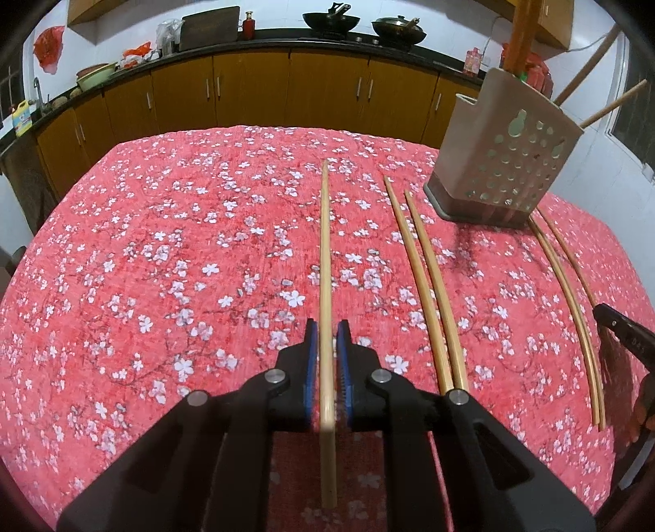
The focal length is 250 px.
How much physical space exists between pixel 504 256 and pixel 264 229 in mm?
211

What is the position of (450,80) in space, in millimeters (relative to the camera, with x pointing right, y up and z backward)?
(667, 1002, -952)

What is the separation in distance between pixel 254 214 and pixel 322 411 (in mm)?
147

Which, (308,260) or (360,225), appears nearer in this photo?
(308,260)

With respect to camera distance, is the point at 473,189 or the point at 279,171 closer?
the point at 473,189

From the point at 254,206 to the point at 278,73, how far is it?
1183 millimetres

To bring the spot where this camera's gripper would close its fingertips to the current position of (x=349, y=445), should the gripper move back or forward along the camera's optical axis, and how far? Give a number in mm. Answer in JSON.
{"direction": "back", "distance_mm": 34}

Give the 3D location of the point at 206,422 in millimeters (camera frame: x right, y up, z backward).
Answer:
(-32, -41, -52)

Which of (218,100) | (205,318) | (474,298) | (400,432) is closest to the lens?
(400,432)

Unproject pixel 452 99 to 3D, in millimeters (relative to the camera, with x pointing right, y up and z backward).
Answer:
(703, 933, -1037)

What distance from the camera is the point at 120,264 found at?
14.2 centimetres

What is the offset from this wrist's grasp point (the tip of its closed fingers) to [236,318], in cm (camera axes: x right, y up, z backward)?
(-5.0, 0.6, -0.1)

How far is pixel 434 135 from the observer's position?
1.23 metres

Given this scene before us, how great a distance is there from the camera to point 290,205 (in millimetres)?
198

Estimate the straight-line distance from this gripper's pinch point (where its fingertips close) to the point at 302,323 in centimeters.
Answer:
1.4

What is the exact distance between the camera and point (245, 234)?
172mm

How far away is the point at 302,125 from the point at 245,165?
1.16 metres

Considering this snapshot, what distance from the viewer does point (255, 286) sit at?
0.15m

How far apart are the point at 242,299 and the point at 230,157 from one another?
18.0cm

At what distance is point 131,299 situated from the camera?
12.7 cm

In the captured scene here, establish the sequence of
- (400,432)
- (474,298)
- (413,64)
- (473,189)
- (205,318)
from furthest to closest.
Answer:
(413,64) → (473,189) → (474,298) → (205,318) → (400,432)

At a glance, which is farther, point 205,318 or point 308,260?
point 308,260

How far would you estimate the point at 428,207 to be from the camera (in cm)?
22.0

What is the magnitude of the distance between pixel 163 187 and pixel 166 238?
0.08 meters

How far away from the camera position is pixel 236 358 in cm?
11.7

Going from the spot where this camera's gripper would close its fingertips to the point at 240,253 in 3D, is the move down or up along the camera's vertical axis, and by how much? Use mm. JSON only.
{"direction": "up", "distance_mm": 44}

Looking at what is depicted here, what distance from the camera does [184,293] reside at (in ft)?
0.45
